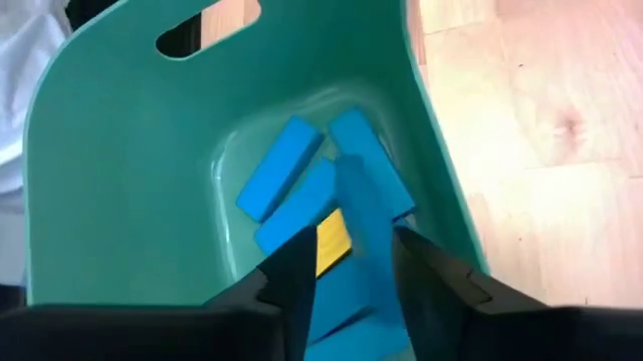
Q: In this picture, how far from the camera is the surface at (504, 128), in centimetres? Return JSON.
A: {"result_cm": 19.5}
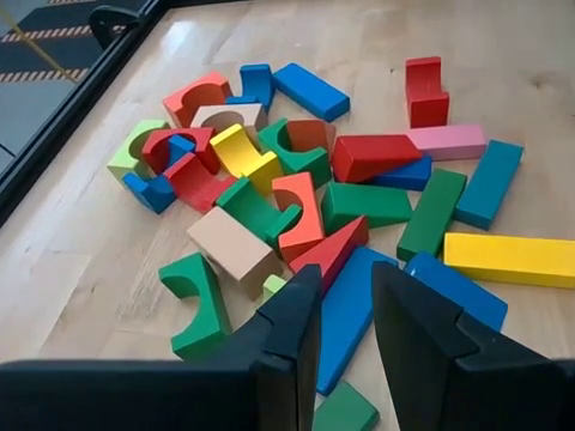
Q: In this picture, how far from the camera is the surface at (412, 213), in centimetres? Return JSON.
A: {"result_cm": 27.2}
